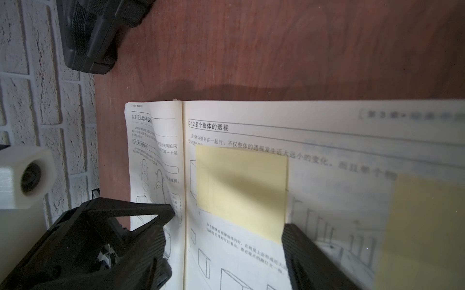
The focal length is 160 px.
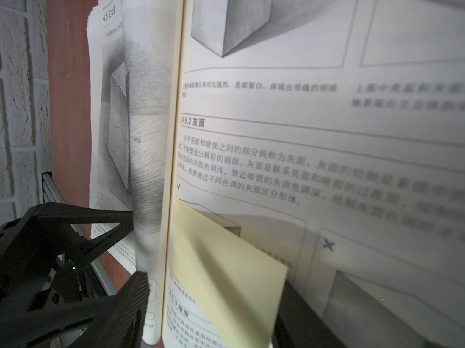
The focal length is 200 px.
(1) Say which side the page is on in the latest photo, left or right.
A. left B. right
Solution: B. right
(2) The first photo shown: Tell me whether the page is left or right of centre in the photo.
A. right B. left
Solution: A. right
